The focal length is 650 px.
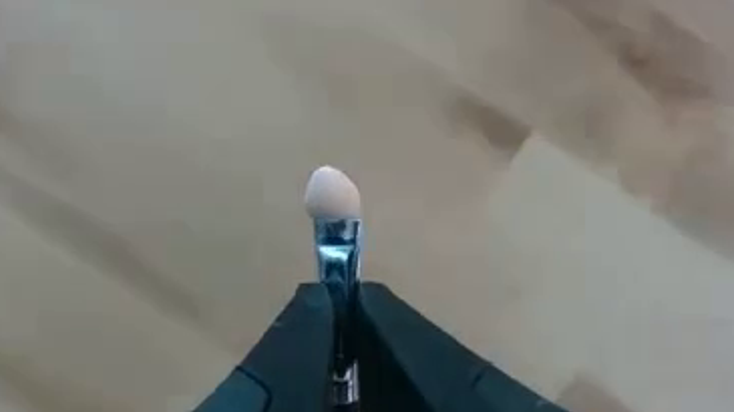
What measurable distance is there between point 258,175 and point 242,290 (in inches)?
1.16

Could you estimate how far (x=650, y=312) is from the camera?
17.8 cm

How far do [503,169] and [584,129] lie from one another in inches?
0.92

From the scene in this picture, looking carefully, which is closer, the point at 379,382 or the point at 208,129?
the point at 379,382

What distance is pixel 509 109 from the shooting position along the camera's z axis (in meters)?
0.17

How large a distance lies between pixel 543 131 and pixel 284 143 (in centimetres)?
6.7

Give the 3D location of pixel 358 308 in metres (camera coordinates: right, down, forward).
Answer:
(-0.001, 0.015, 0.096)

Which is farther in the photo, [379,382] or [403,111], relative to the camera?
[403,111]

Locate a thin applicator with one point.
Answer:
(334, 222)

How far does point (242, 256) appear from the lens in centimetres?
16.5

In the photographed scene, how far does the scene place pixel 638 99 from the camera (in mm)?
177

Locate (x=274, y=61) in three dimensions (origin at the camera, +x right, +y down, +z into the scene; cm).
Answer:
(-2.4, -3.7, 16.6)

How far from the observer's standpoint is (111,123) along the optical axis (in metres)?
0.16

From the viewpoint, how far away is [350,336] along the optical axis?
101 mm

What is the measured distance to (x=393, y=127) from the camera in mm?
170

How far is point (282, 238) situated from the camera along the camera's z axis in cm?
16.7
